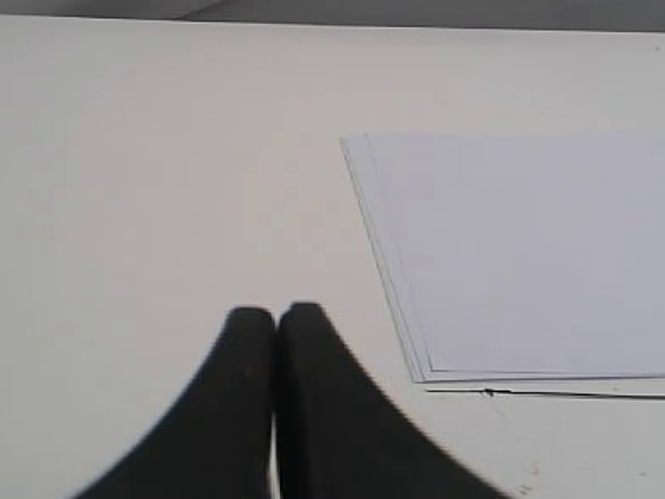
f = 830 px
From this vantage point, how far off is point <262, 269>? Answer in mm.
432mm.
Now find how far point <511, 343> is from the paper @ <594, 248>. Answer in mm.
About 98mm apart.
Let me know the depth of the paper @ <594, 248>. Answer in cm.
47.5cm from the camera.
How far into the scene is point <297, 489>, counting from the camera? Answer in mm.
It's roughly 93mm from the lens.
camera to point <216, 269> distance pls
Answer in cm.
Roughly 42.8cm from the viewpoint.
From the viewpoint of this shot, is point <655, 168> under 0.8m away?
Yes.
